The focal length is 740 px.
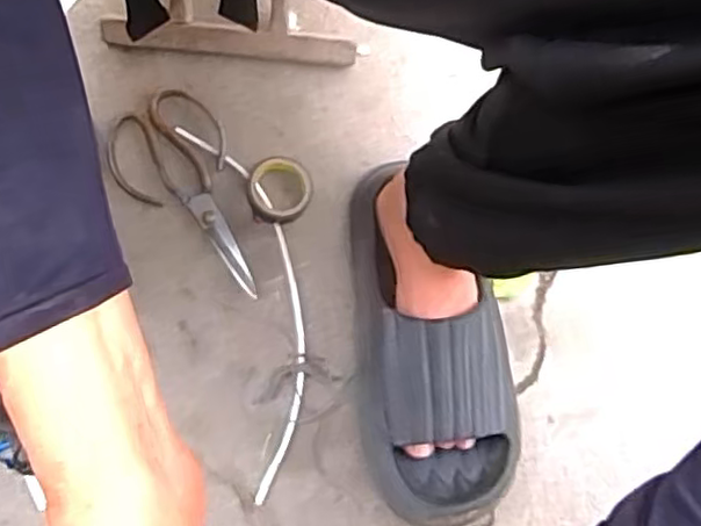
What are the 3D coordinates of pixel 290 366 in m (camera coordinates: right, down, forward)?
(-0.054, 0.086, 0.647)

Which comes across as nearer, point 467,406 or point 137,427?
point 137,427

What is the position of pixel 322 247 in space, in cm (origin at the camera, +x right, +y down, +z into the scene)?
(-2.8, -1.6, 67.1)

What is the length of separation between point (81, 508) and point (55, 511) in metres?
0.013

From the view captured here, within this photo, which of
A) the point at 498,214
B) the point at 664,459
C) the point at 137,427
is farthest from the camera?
the point at 664,459

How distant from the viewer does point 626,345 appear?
2.218ft

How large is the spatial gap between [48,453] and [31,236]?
0.080 m

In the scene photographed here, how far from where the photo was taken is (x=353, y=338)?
660 millimetres

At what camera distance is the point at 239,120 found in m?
0.686

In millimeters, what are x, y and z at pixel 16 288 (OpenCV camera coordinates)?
(-123, 9, 263)

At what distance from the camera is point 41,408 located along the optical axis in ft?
0.871

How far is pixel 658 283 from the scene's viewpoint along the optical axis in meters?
0.656

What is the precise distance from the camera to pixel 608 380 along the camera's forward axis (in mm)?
682

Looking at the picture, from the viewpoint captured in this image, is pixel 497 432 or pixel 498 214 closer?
pixel 498 214

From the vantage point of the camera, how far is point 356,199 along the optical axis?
25.90 inches

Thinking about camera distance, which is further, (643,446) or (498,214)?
(643,446)

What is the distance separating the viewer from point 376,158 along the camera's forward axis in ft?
2.258

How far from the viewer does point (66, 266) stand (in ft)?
0.904

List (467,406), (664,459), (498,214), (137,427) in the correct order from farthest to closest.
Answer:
(664,459)
(467,406)
(498,214)
(137,427)

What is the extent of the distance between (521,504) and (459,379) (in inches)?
6.10

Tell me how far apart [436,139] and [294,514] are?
32.8 centimetres

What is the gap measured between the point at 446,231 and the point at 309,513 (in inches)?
11.13

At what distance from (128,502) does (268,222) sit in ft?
1.361
